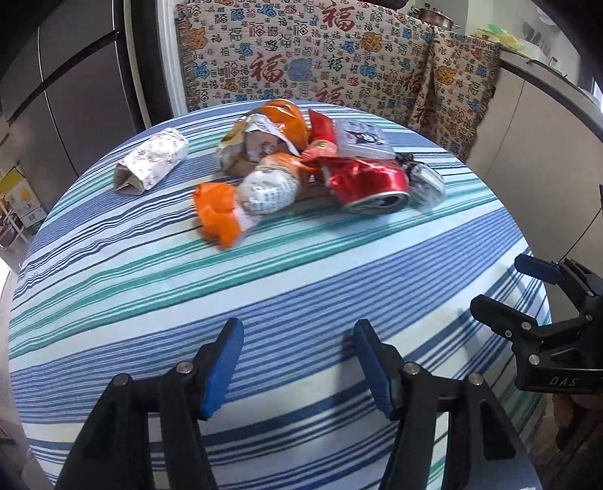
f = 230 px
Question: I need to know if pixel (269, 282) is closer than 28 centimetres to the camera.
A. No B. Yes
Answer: B

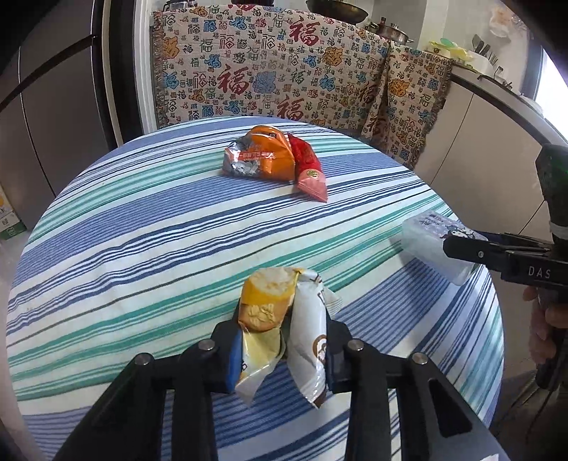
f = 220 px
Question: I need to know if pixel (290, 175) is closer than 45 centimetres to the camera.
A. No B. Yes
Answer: B

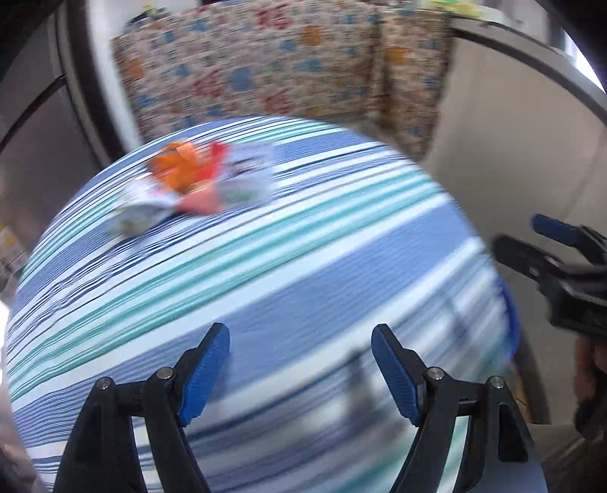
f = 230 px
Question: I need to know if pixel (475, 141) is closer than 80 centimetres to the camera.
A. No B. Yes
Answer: B

